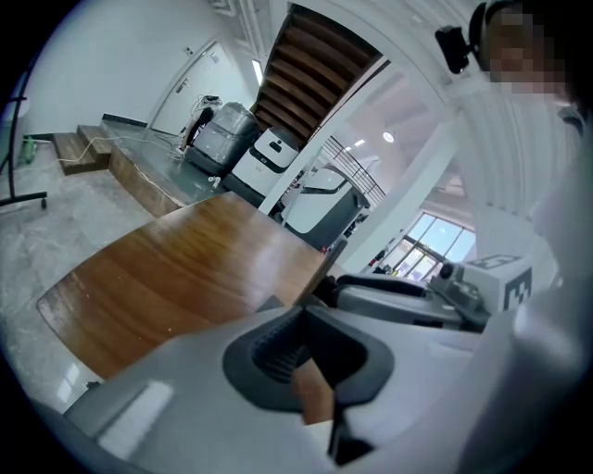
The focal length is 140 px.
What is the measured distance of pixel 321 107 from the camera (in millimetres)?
1688

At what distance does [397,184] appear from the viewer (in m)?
1.125

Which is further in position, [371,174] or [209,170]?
[371,174]

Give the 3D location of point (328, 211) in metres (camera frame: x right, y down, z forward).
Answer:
(0.310, -0.266, 1.430)

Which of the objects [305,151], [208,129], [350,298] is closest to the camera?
[350,298]

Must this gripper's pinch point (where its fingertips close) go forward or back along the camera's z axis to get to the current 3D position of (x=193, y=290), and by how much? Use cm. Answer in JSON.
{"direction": "forward", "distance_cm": 3.4}

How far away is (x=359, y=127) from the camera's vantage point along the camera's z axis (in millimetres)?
4849

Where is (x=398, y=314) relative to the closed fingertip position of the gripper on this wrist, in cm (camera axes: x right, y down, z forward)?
(6.5, 0.4, -2.8)

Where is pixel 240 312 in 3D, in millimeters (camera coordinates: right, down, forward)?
(-79, 102, 167)

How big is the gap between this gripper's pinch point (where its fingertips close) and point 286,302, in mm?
153

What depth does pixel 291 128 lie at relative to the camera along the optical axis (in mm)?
2210

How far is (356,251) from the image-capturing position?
3.718 feet

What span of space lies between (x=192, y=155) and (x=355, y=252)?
234.8 cm

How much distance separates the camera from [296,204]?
1.438 m

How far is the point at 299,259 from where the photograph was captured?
44.5 centimetres

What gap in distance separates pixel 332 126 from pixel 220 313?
1339 millimetres

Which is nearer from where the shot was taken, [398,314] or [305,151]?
[398,314]

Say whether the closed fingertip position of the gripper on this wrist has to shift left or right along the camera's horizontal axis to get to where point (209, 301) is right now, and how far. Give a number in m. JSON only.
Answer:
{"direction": "left", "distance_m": 0.120}

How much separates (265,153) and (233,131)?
60.5 centimetres

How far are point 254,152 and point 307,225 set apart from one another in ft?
3.733

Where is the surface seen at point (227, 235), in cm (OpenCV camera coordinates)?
(-15.5, -0.3, 28.4)

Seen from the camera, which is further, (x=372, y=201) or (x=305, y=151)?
(x=372, y=201)

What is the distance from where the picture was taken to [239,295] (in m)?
0.189

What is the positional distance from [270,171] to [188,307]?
69.63 inches

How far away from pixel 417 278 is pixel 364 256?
6.338 meters

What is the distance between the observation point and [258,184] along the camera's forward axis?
167.4cm

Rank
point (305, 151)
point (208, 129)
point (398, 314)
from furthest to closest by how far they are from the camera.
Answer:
1. point (208, 129)
2. point (305, 151)
3. point (398, 314)
